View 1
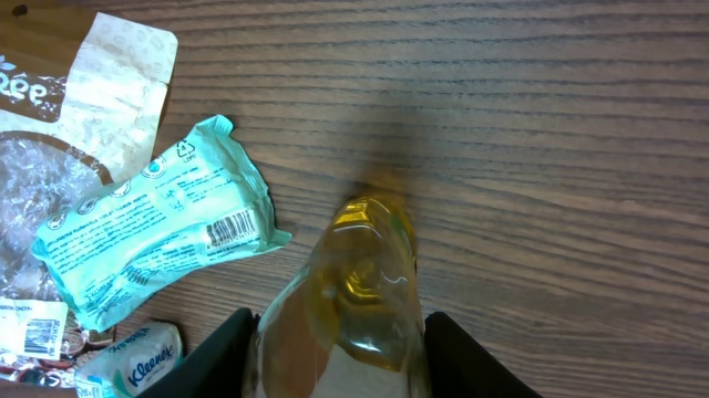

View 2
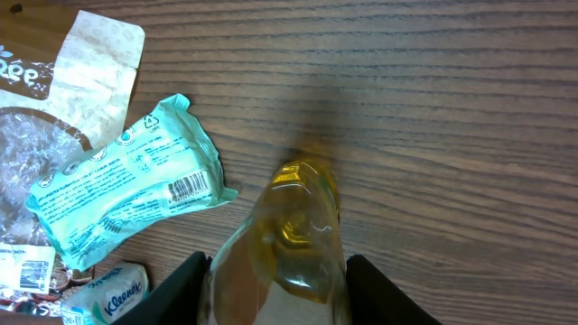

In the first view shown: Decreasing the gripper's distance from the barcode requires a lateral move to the left.
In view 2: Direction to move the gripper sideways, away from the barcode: right.
